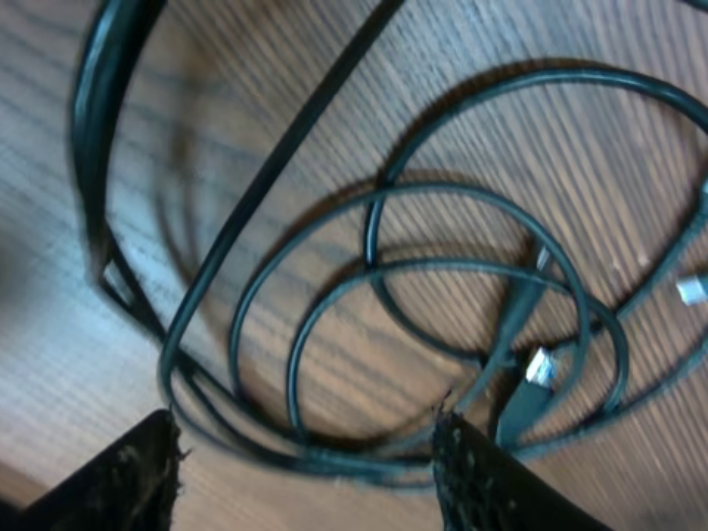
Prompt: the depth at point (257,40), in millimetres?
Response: It's about 136 mm away.

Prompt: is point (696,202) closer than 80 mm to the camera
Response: No.

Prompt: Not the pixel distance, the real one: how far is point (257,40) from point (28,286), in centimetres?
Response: About 12.1 cm.

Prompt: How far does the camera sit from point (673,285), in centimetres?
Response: About 19.9 cm from the camera.

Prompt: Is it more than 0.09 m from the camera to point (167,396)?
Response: Yes.

